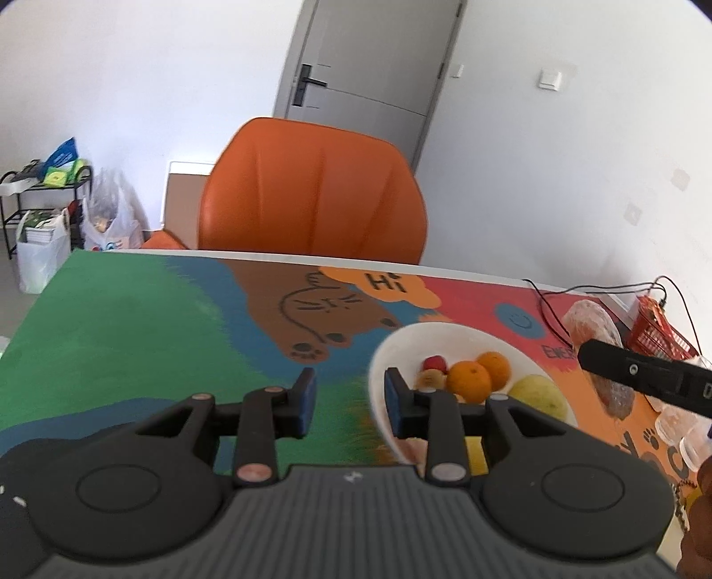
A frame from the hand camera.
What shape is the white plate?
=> The plate is round.
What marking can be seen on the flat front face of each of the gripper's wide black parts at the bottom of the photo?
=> An oval outline
Figure out whether the colourful table mat located at column 134, row 321 or the grey door located at column 370, row 85 is nearer the camera.
=> The colourful table mat.
For this image, determine the depth of the white plate located at column 392, row 352.
=> Around 27.0 cm.
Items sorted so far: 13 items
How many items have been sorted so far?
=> 13 items have been sorted so far.
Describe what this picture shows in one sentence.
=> A black gripper is held over a table with a colourful covering, where a white plate holds several fruits, with an orange chair and a grey door behind.
